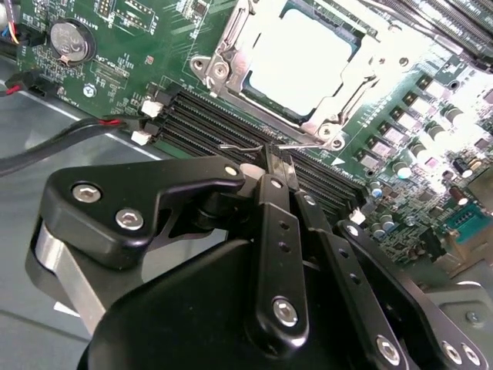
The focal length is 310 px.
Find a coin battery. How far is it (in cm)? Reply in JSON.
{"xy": [68, 40], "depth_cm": 16.2}
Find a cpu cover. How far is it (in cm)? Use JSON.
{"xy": [219, 56], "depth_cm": 16.0}
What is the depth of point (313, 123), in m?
0.174
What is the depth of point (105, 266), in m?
0.070
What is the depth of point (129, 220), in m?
0.072
